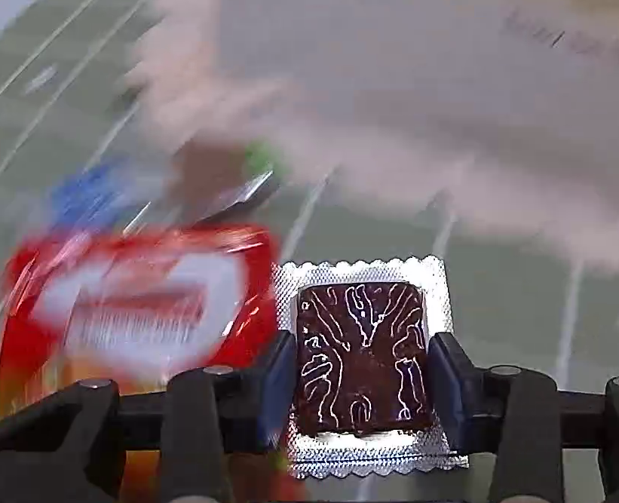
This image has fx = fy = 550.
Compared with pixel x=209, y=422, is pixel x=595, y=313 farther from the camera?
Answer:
Yes
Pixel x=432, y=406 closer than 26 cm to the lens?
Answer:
Yes
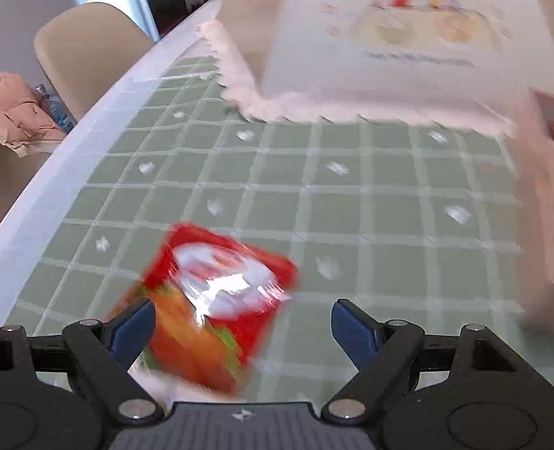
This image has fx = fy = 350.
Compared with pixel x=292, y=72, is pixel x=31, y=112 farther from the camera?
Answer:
Yes
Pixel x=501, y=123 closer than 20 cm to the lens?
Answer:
No
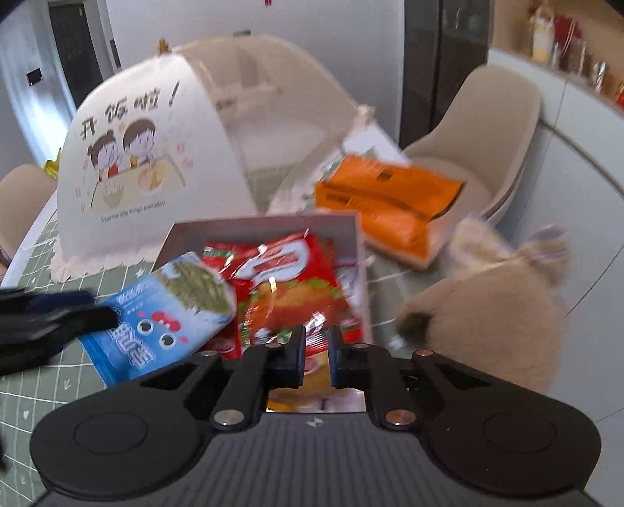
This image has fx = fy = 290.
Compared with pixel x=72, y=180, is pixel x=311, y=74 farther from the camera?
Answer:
Yes
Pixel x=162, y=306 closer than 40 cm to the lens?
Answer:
Yes
